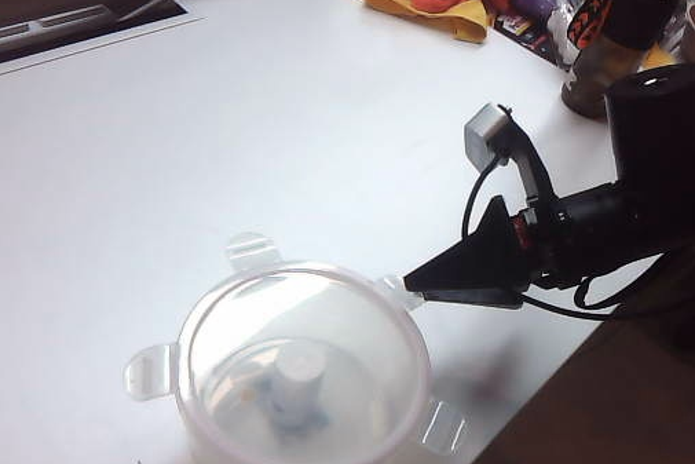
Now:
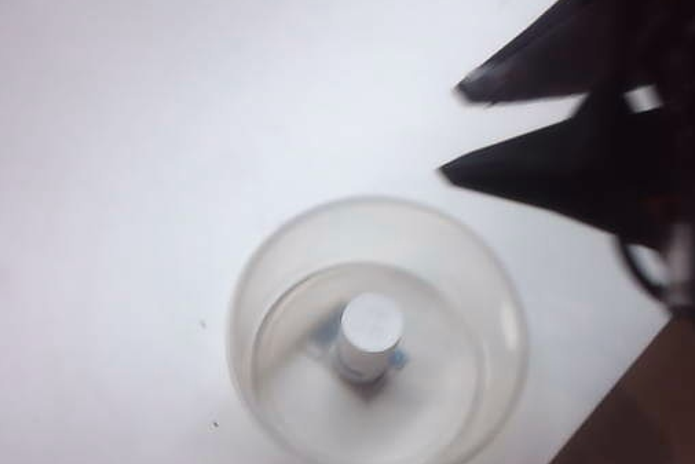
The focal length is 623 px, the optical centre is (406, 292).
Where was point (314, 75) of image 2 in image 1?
[251, 198]
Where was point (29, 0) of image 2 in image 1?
[23, 137]
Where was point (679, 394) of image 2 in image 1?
out of view
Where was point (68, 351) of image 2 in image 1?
[18, 398]
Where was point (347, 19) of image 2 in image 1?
[281, 161]
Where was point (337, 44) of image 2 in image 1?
[272, 178]
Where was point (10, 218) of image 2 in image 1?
out of view
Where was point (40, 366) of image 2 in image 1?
out of view
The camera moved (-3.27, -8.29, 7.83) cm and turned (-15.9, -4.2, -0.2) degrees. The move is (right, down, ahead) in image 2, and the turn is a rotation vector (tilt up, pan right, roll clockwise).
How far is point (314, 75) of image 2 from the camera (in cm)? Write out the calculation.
Same point in image 1: (251, 198)
Lens distortion: small
With the camera's turn undone = (251, 198) rotated by (15.9, 4.2, 0.2) degrees = (289, 11)
Disparity in y = 11 - 75 = -64 px
Pixels from centre = 11 - 292 = -281 px
Depth = (focal length × move down - pixels from centre × move ahead) / disparity = (623 × (-8.29) - (-281) × 7.83) / (-64) = (-5164.67 - (-2200.23)) / (-64) = -2964.44 / (-64) = 46.3 cm
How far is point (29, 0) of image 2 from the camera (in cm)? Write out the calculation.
Same point in image 1: (23, 137)
Lens distortion: small
With the camera's turn undone = (23, 137) rotated by (15.9, 4.2, 0.2) degrees = (45, -55)
Disparity in y = -55 - 0 = -55 px
Pixels from centre = -55 - 292 = -347 px
Depth = (focal length × move down - pixels from centre × move ahead) / disparity = (623 × (-8.29) - (-347) × 7.83) / (-55) = (-5164.67 - (-2717.01)) / (-55) = -2447.66 / (-55) = 44.5 cm
